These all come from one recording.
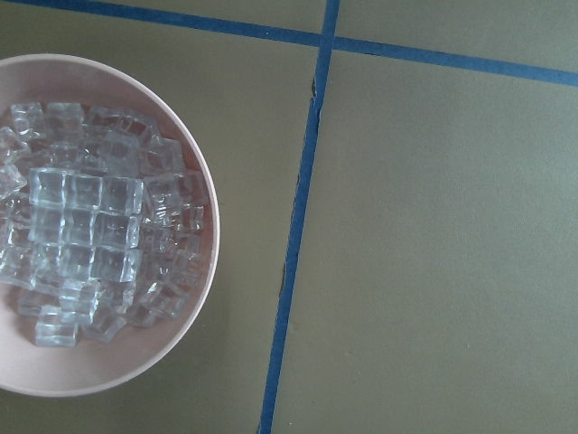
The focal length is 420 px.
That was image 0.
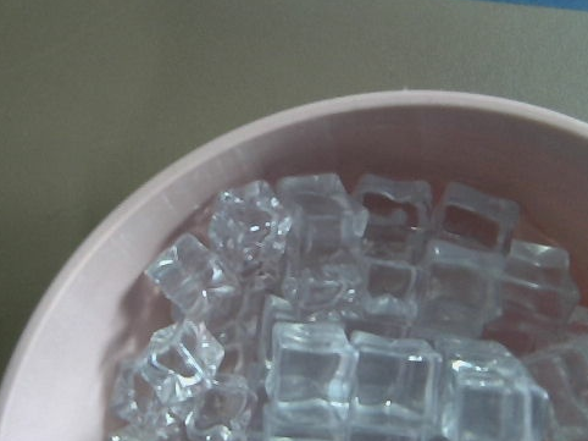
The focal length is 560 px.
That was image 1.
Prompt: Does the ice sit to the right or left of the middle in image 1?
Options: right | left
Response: right

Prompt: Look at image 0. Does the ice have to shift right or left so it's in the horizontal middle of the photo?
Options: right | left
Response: right

